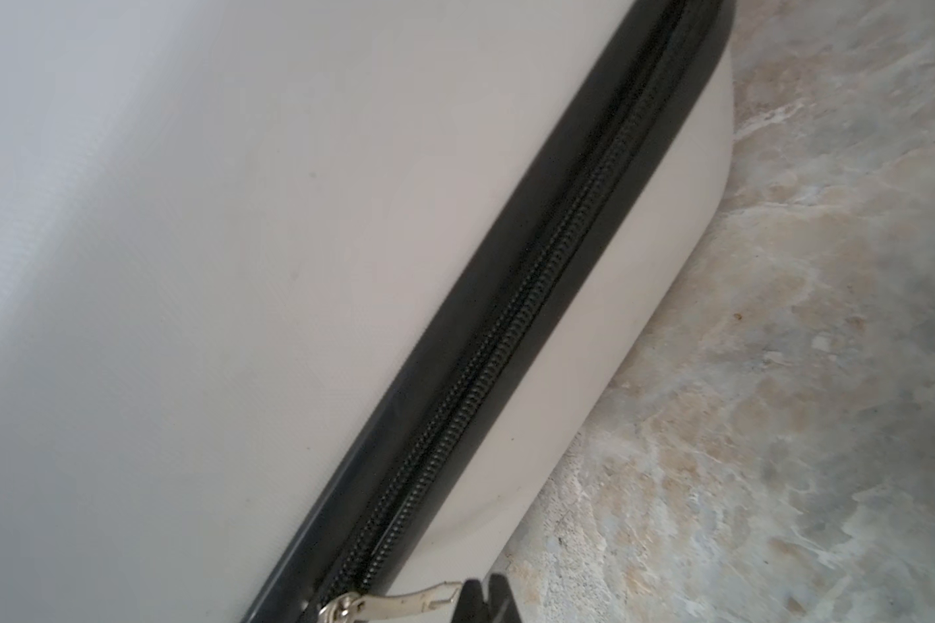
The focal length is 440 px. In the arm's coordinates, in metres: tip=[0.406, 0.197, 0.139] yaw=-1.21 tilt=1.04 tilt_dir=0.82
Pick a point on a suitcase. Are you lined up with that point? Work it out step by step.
Suitcase: pixel (294, 194)
Going straight down, the gripper lands at: (647, 581)
Gap right in the image: about 0.007 m (measured in the arm's xy plane; from this camera angle, the point appears left of the landing spot)
Gap up in the image: about 0.058 m
Image right, in the arm's axes = (cos(yaw), sin(yaw)) = (cos(-1.21), sin(-1.21)) = (0.353, -0.936)
Image up, in the arm's axes = (-sin(yaw), cos(yaw)) = (0.936, 0.353)
Move = gap right * image right + gap up * image up = 0.007 * (0.353, -0.936) + 0.058 * (0.936, 0.353) = (0.057, 0.014) m
New position = tip + move = (0.406, 0.197) + (0.057, 0.014) = (0.463, 0.211) m
Length of the move = sqrt(0.057^2 + 0.014^2) = 0.059 m
Lined up (within 0.02 m)? 0.059 >= 0.02, so no
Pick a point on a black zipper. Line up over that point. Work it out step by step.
Black zipper: pixel (368, 554)
Going straight down, the gripper lands at: (647, 581)
Gap right in the image: about -0.027 m
Gap up in the image: about 0.009 m
Image right, in the arm's axes = (cos(yaw), sin(yaw)) = (cos(-1.21), sin(-1.21)) = (0.353, -0.936)
Image up, in the arm's axes = (-sin(yaw), cos(yaw)) = (0.936, 0.353)
Move = gap right * image right + gap up * image up = -0.027 * (0.353, -0.936) + 0.009 * (0.936, 0.353) = (-0.001, 0.028) m
New position = tip + move = (0.406, 0.197) + (-0.001, 0.028) = (0.405, 0.225) m
Length of the move = sqrt((-0.001)^2 + 0.028^2) = 0.028 m
Lined up before moving (within 0.02 m)? 0.028 >= 0.02, so no
